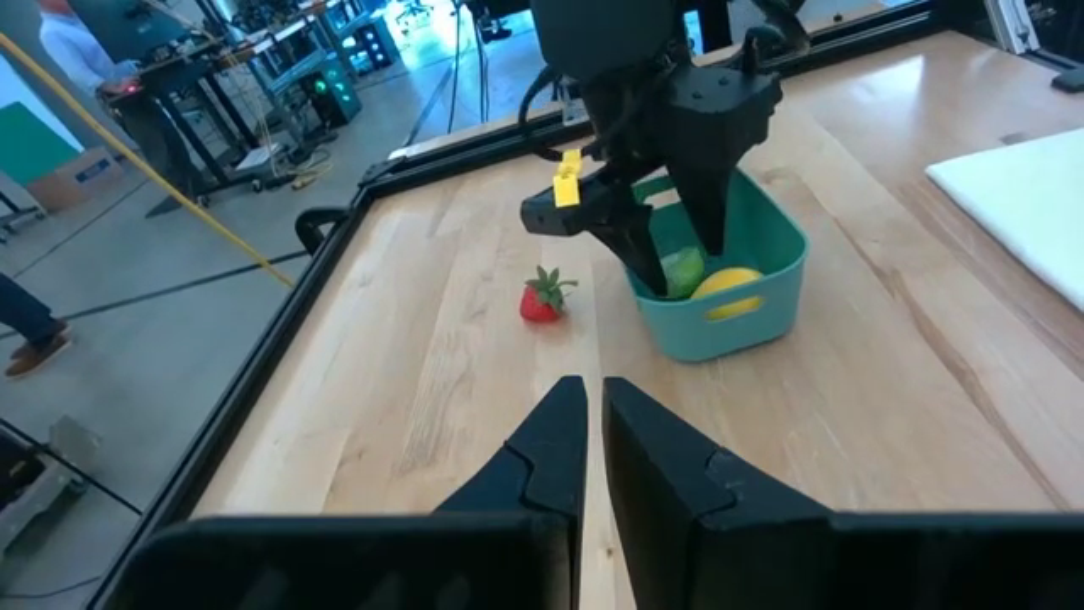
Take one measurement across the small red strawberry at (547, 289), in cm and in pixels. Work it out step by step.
Real size ≈ 4.2 cm
Edge pixels: (532, 320), (557, 270)
Size in the image = √((557 − 532)² + (320 − 270)²) = 56 px
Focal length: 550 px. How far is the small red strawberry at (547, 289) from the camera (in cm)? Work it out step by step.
Distance = focal length × real size / size in the image = 550 × 4.2 / 56 = 41.2 cm
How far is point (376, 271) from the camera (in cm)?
58.2
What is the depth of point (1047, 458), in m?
0.236
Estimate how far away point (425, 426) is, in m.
0.379
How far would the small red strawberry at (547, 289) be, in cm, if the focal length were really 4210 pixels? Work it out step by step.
Distance = focal length × real size / size in the image = 4210 × 4.2 / 56 = 315.8 cm
